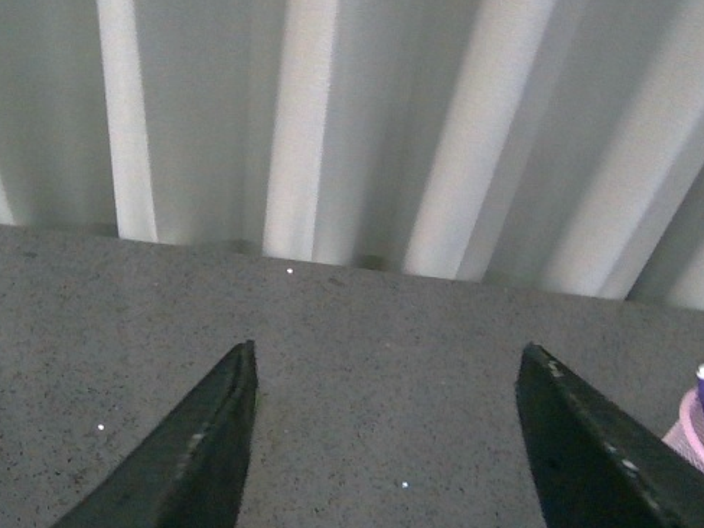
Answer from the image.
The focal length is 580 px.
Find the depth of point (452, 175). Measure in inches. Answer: It's roughly 20.5 in from the lens.
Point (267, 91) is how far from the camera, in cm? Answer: About 50.2 cm.
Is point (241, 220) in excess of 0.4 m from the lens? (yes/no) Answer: Yes.
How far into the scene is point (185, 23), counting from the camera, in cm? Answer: 44.5 cm, roughly.
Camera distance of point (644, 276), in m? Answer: Estimated at 0.646 m.
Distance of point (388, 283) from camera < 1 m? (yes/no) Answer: Yes.
